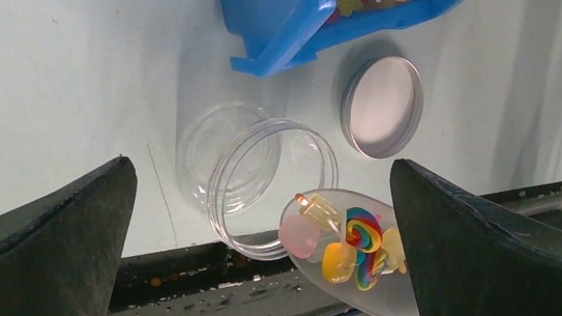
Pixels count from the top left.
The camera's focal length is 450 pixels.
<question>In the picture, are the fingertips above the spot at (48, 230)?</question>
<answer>yes</answer>
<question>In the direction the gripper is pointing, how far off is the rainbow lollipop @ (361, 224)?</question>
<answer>2.4 centimetres</answer>
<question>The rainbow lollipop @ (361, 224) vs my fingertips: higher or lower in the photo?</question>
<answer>lower</answer>
